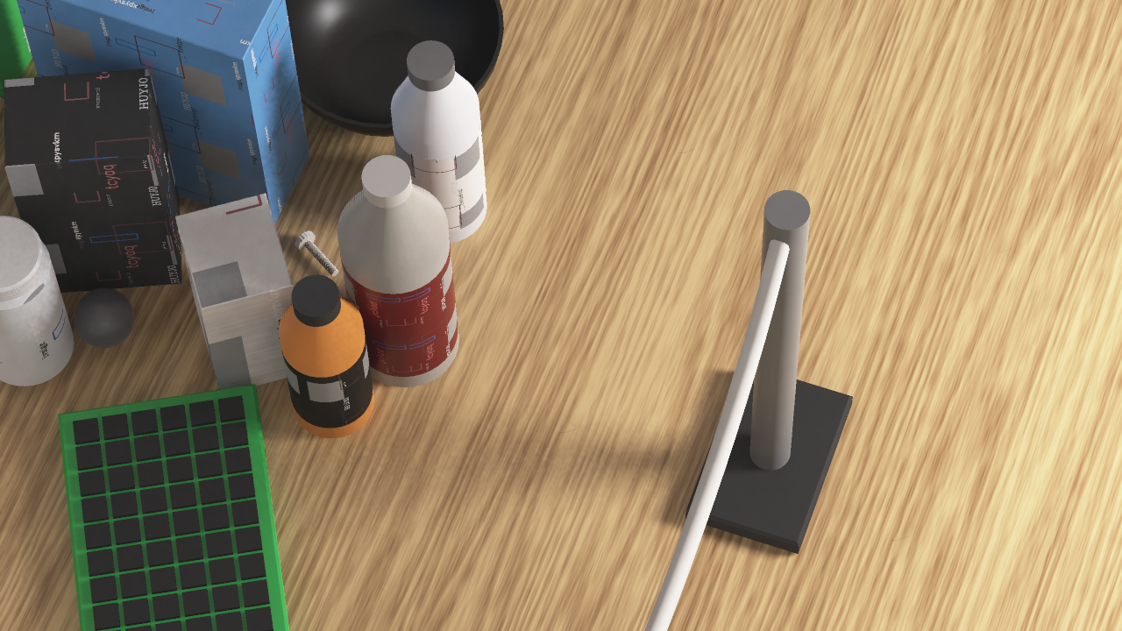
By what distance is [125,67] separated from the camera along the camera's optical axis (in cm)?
227.2

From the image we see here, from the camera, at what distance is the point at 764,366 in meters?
2.157

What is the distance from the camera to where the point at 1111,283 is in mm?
2354

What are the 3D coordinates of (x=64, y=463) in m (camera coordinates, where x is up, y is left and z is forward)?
(-0.096, 0.321, 2.292)

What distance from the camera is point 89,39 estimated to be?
2.259 m

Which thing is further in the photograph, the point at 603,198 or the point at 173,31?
the point at 603,198

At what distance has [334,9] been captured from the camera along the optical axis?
2451 mm

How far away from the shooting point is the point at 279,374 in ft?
7.629

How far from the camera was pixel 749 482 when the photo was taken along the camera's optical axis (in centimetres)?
227.3

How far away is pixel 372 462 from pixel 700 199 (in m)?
0.292

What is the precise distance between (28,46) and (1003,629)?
780 mm

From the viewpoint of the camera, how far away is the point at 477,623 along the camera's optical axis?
7.370ft

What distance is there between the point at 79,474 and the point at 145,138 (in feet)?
0.743

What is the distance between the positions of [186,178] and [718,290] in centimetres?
36.4

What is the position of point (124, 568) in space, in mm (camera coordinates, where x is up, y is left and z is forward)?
(-161, 278, 2251)

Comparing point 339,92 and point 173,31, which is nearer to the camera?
point 173,31
